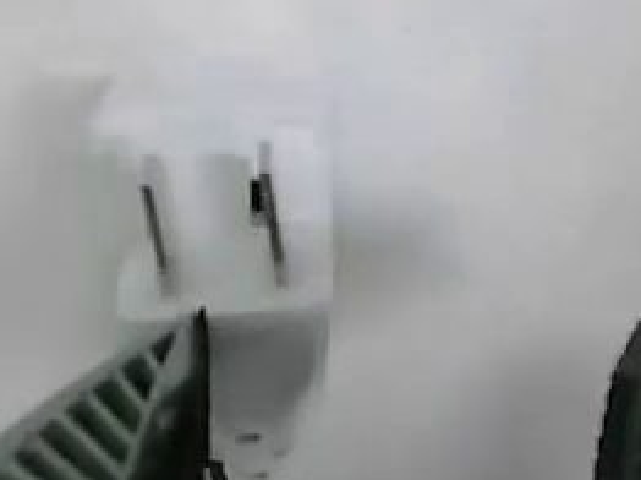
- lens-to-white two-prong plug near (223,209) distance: 14 cm.
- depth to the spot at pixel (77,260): 15 cm.
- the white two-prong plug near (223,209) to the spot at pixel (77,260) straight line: 3 cm.
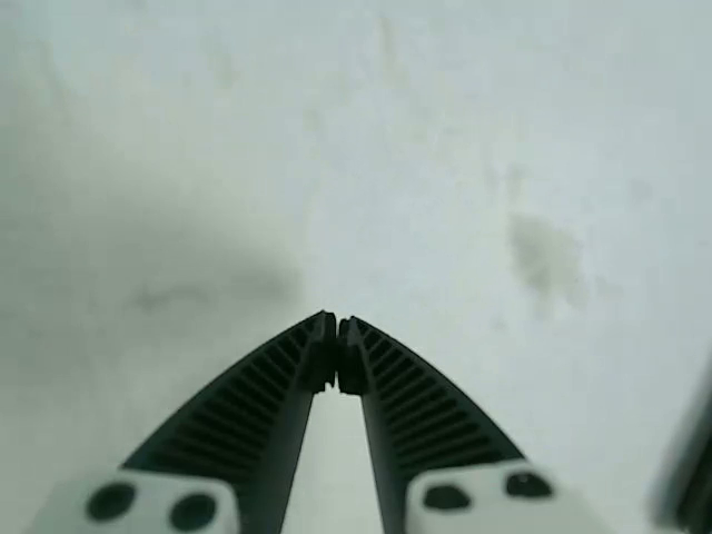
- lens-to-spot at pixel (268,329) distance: 15 cm.
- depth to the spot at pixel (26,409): 14 cm.
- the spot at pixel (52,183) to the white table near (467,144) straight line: 11 cm.
